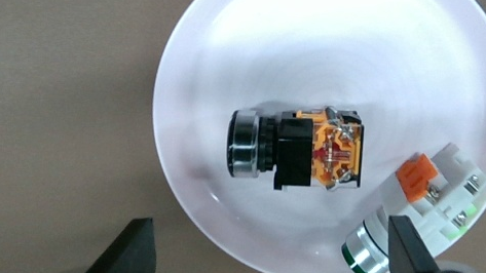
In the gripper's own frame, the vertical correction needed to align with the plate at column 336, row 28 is 0.081 meters up.
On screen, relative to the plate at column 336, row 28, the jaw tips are lower.
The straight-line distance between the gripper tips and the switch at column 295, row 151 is 0.041 meters.
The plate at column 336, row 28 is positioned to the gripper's right.
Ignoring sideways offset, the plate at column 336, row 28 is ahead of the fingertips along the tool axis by 0.056 meters.
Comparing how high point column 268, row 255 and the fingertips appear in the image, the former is lower.
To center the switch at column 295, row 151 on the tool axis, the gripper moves 0.010 meters to the right and 0.021 meters up.
